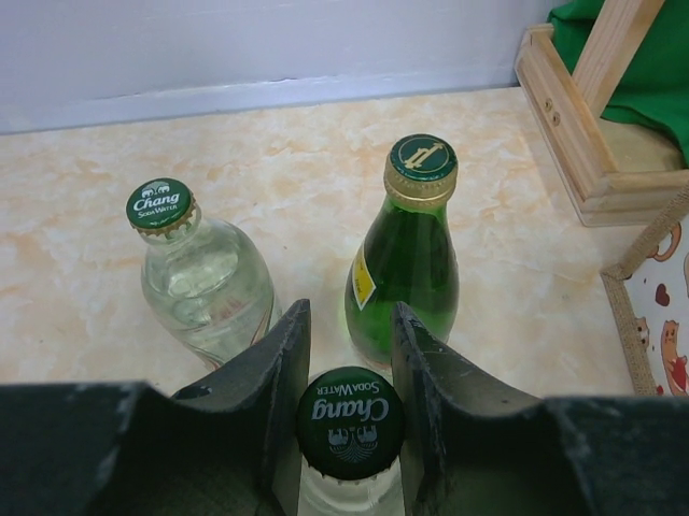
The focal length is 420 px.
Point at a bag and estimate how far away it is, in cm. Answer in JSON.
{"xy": [649, 312], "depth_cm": 29.4}
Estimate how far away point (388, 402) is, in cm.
9.8
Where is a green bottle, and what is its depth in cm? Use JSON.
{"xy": [407, 258], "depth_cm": 19.0}
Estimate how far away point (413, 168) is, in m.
0.154
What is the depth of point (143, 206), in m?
0.172
